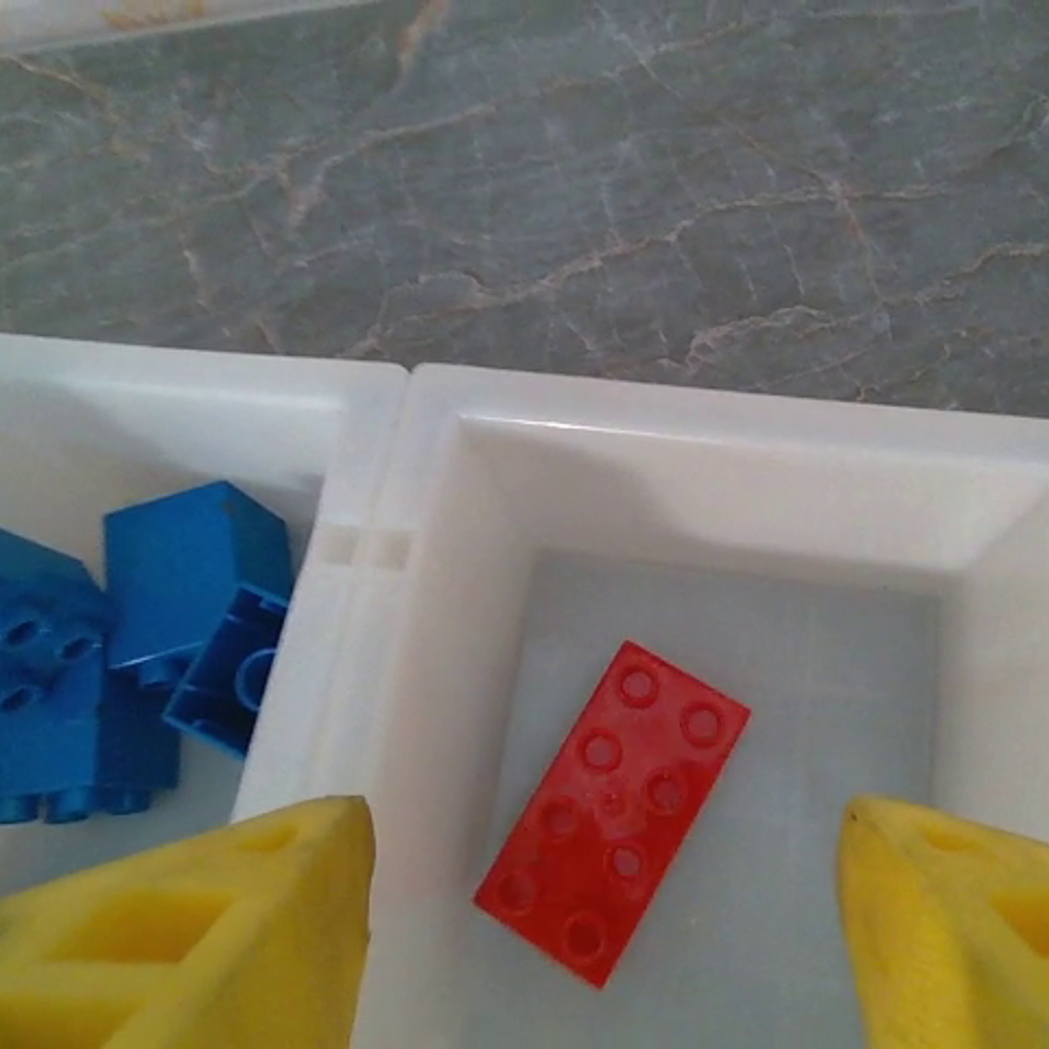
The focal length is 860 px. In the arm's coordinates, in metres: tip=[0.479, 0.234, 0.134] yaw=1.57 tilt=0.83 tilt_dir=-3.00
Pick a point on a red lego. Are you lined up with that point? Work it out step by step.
Red lego: pixel (591, 846)
Where the gripper would land if it went straight down: (667, 840)
Error right in the picture ~ -0.016 m
Error up in the picture ~ -0.001 m
Picture right, in the arm's axes = (cos(yaw), sin(yaw)) = (cos(1.57), sin(1.57)) = (0.001, 1.000)
Picture up, in the arm's axes = (-sin(yaw), cos(yaw)) = (-1.000, 0.001)
Move = error right * picture right + error up * picture up = -0.016 * (0.001, 1.000) + (-0.001) * (-1.000, 0.001) = (0.001, -0.016) m
Target = tip + move = (0.479, 0.234) + (0.001, -0.016) = (0.480, 0.218) m
Length of the move = sqrt(0.001**2 + (-0.016)**2) = 0.016 m
Lined up (within 0.02 m)? 0.016 < 0.02, so yes
